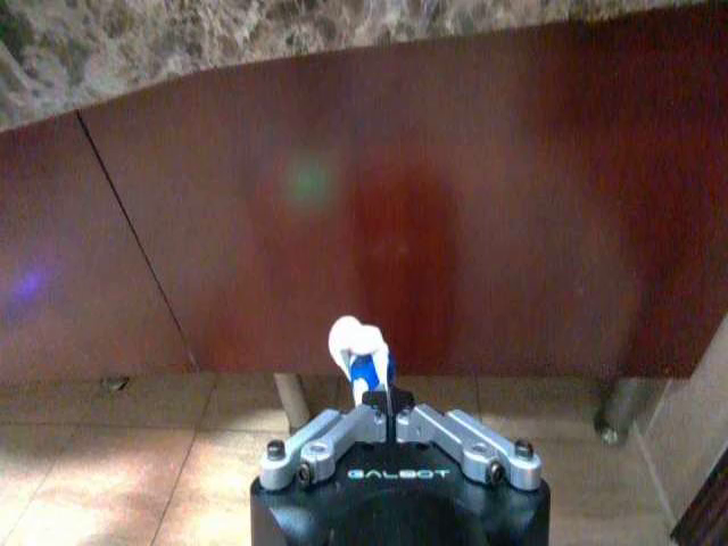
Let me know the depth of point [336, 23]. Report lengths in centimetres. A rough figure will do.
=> 31 cm.
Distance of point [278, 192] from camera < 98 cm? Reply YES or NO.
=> YES.
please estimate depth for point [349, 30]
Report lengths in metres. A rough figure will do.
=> 0.31 m.
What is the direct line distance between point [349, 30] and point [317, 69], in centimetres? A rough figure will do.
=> 4 cm.
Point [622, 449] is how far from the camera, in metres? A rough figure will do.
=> 0.67 m.
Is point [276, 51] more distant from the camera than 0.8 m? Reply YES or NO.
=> NO.
